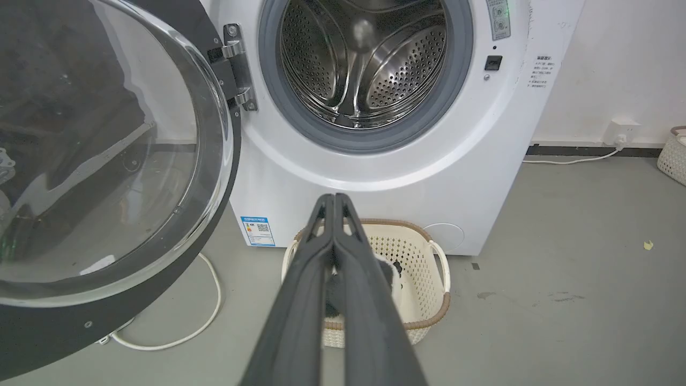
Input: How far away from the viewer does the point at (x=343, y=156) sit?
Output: Approx. 20.8 inches
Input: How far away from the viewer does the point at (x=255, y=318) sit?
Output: Approx. 22.9 inches
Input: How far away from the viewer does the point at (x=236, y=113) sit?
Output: Approx. 16.9 inches
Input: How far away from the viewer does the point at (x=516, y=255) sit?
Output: Approx. 27.0 inches
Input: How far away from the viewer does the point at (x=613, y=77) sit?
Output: Approx. 33.4 inches
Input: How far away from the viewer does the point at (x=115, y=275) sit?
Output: Approx. 10.1 inches
